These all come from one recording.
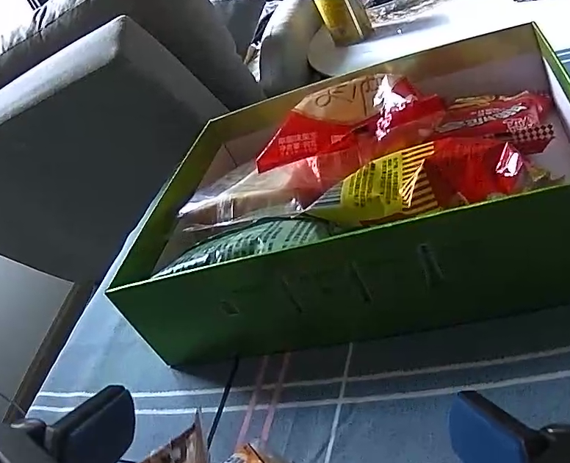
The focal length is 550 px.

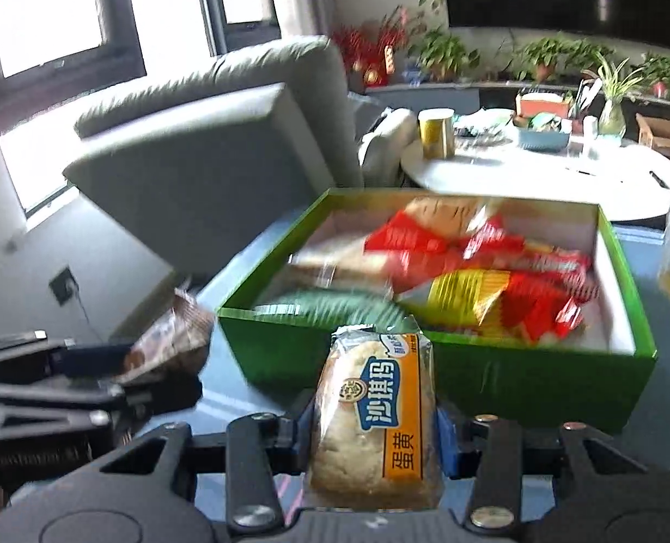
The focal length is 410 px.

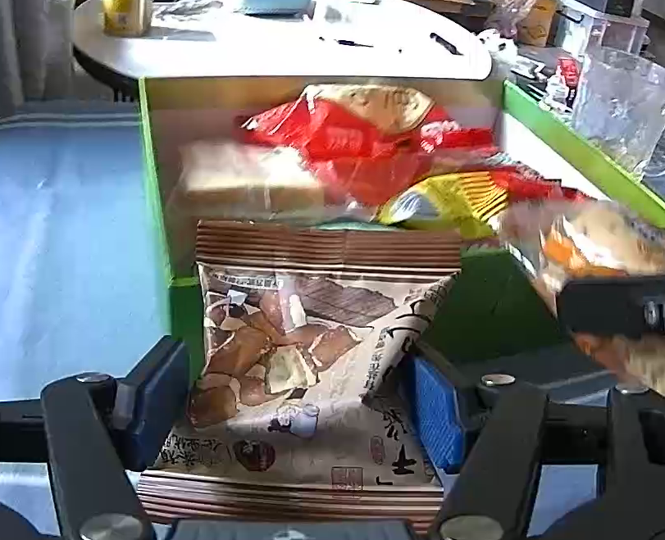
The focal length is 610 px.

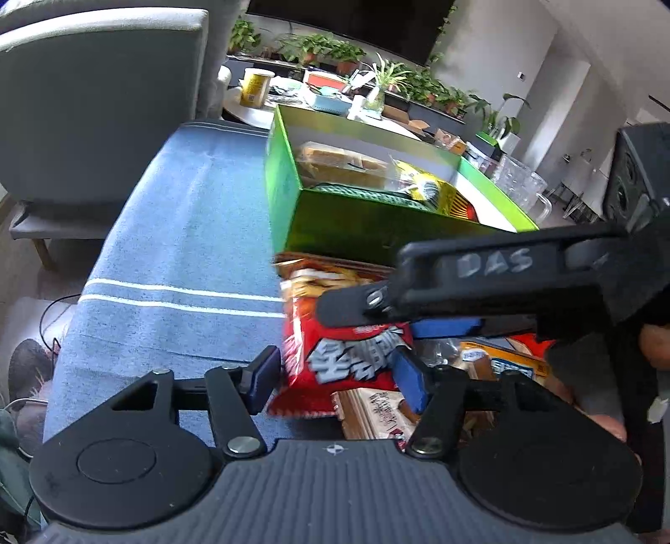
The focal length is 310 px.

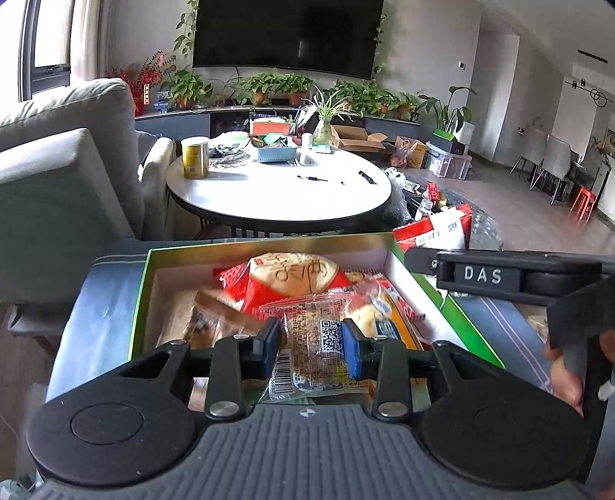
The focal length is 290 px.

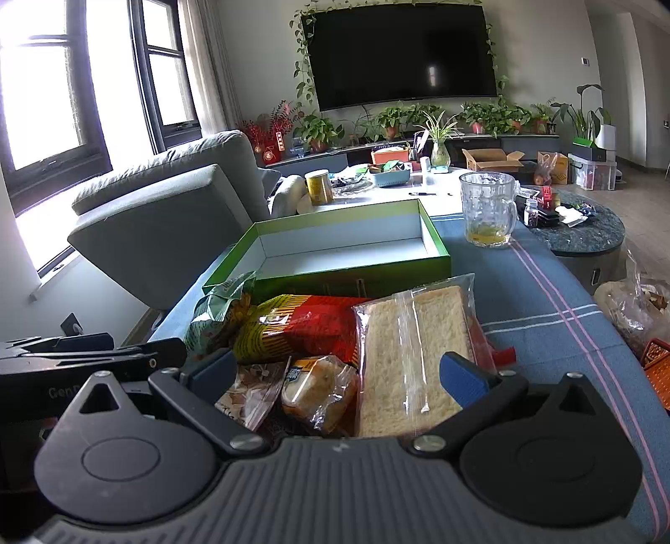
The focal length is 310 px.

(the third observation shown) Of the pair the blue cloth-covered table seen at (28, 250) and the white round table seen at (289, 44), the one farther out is the white round table.
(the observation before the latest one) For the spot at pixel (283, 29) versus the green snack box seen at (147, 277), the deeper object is the spot at pixel (283, 29).
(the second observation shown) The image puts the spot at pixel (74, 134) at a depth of 27.7 inches.
